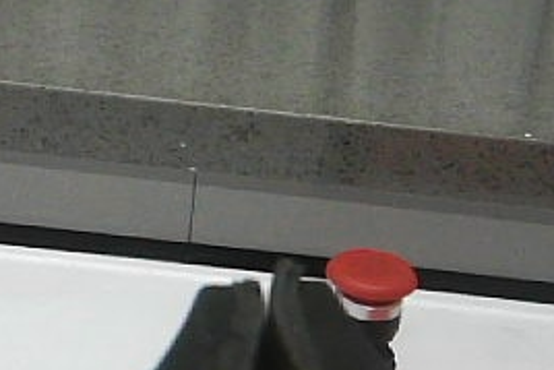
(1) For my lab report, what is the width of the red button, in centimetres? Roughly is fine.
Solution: 4 cm
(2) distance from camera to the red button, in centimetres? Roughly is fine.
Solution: 42 cm
